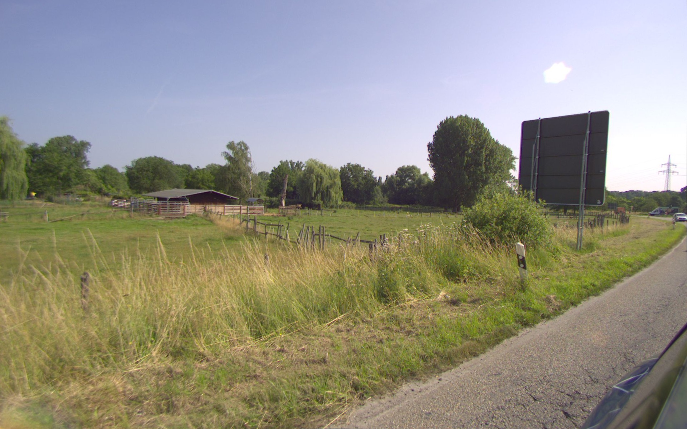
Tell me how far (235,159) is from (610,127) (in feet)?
223

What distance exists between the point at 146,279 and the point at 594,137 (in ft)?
54.9

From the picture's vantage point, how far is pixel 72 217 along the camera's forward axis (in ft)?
132

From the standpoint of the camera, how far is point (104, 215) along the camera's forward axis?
1679 inches

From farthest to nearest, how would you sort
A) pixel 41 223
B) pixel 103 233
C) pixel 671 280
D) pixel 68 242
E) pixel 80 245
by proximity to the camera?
pixel 41 223, pixel 103 233, pixel 68 242, pixel 80 245, pixel 671 280

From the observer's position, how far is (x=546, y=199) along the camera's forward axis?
11891 mm

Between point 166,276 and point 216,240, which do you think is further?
point 216,240

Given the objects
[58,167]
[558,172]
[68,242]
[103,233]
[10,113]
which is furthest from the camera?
[58,167]

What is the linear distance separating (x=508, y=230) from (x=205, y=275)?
958 centimetres

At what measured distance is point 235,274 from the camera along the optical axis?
462 inches

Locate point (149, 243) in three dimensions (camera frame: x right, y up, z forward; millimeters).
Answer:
(-11016, -1861, 20652)

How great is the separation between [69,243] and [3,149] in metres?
34.8

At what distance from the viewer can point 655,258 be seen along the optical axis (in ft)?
37.0

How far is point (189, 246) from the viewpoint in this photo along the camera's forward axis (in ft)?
70.9

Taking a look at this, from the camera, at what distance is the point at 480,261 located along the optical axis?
337 inches

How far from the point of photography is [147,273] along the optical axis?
12270 mm

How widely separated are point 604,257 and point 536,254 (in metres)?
3.53

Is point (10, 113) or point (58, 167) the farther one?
point (58, 167)

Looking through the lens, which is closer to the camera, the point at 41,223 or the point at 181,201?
the point at 41,223

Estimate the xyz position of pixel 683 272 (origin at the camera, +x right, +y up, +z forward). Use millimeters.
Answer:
(8939, -1554, 9198)

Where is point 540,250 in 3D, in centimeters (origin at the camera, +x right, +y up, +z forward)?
(595, -114, 1052)

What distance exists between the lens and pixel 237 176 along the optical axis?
74.6 metres

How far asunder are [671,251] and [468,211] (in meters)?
8.82
